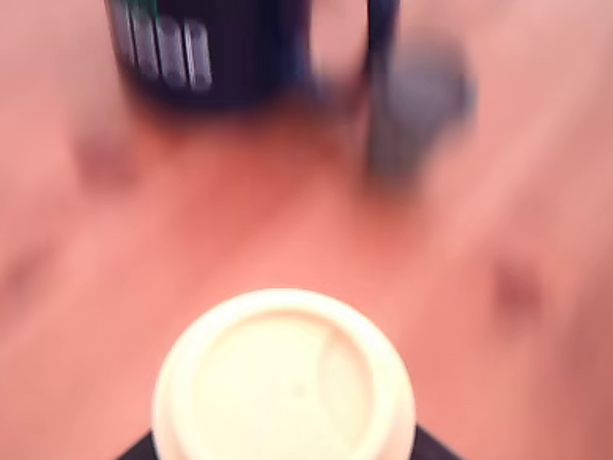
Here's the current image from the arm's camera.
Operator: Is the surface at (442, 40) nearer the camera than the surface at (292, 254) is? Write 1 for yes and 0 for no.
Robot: 0
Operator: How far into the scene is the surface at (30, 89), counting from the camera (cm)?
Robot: Approximately 28.8cm.
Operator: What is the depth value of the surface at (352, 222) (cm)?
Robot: Approximately 25.7cm.
